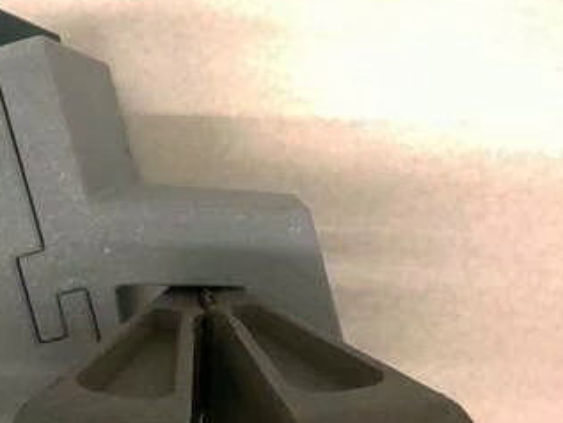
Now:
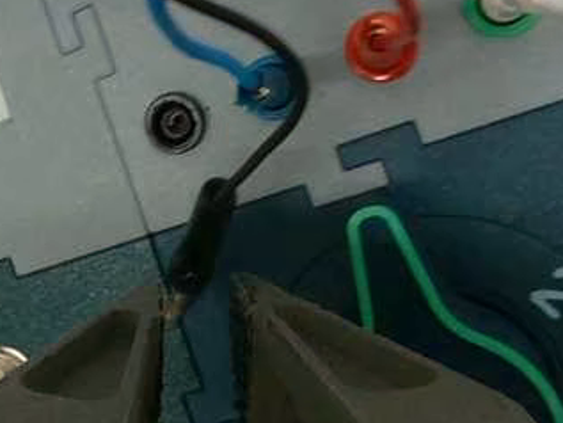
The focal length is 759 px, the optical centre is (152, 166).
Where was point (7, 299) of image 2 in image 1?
out of view
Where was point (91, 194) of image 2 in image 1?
out of view
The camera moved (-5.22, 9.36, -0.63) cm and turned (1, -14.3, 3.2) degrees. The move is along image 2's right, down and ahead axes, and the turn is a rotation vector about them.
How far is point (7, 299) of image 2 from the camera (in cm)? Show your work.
In image 1: out of view, so can't triangulate
Depth ≈ 19.2 cm
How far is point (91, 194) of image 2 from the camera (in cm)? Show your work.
In image 1: out of view, so can't triangulate
Depth ≈ 18.1 cm
